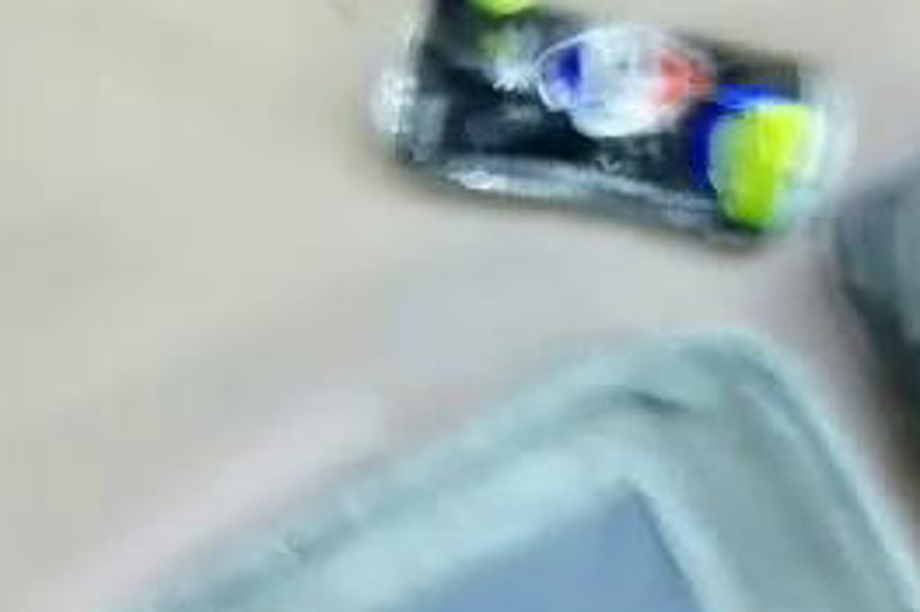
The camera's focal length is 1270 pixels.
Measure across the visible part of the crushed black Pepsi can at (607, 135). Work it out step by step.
True span ≈ 5.8 cm
Endpoints: (590, 205), (635, 25)
Span in the image = √((635 − 590)² + (205 − 25)²) = 186 px
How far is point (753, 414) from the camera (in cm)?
34.1
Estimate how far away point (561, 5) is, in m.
0.410
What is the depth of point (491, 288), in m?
0.400
